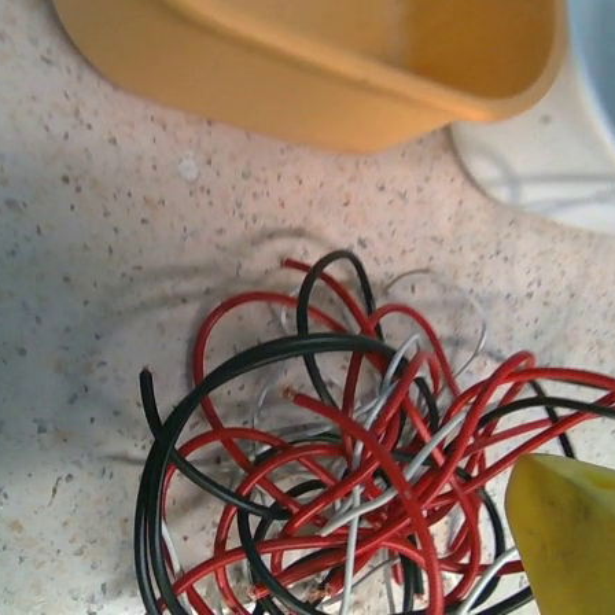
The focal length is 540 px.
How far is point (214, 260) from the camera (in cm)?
17.5
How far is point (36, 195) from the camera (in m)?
0.153
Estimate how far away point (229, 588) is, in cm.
14.7
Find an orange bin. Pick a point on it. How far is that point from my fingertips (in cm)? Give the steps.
Where the fingertips would meet: at (240, 481), depth: about 9.3 cm
Orange bin: at (258, 58), depth: about 12.6 cm
Forward = object depth - fingertip depth = 12.6 - 9.3 = 3.3 cm
Right of the fingertips: about 0.5 cm
Down from the fingertips: about -8.8 cm
Distance = sqrt(forward^2 + right^2 + down^2) = sqrt(3.3^2 + 0.5^2 + (-8.8)^2) = 9.4 cm
